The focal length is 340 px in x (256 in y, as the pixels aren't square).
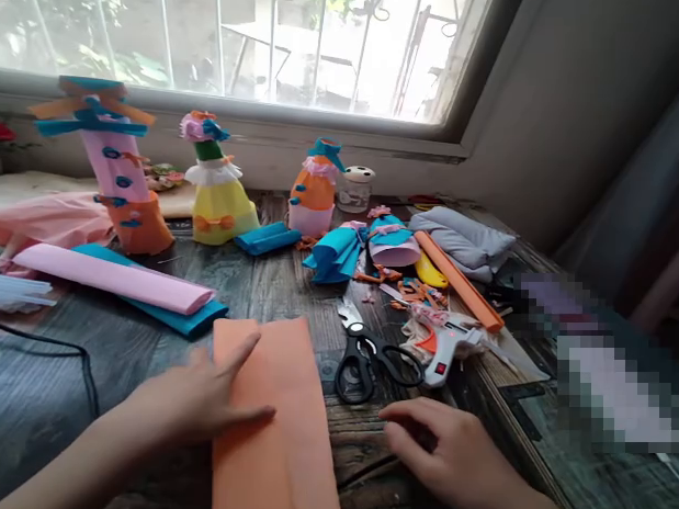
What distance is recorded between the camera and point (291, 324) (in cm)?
45.5

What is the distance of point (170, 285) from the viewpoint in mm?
452

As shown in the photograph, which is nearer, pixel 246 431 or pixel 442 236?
pixel 246 431

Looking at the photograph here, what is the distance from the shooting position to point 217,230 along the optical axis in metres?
0.565

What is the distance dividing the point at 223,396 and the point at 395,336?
0.721ft

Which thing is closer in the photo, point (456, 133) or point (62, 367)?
point (62, 367)

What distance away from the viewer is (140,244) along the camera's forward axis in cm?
55.1

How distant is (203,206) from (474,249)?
454 millimetres

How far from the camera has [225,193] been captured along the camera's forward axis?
0.545 meters

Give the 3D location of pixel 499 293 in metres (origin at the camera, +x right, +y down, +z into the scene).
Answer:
(0.262, 0.083, 0.537)

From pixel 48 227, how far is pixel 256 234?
262 millimetres

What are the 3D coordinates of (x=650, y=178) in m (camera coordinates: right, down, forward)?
(0.721, -0.232, 0.685)

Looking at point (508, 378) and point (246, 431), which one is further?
point (508, 378)

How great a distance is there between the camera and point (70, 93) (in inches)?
14.77

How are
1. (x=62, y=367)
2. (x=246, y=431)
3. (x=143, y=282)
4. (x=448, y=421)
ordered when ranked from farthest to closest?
(x=143, y=282), (x=62, y=367), (x=246, y=431), (x=448, y=421)

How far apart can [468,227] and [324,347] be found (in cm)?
38.8

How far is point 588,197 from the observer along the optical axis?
3.118 ft

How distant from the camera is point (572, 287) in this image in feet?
1.915

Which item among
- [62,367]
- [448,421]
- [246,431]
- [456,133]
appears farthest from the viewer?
[456,133]

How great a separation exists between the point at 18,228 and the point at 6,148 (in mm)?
310

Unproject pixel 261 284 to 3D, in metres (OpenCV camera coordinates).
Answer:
(-0.107, 0.055, 0.521)

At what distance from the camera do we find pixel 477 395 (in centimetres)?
38.8

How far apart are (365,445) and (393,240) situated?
0.352m
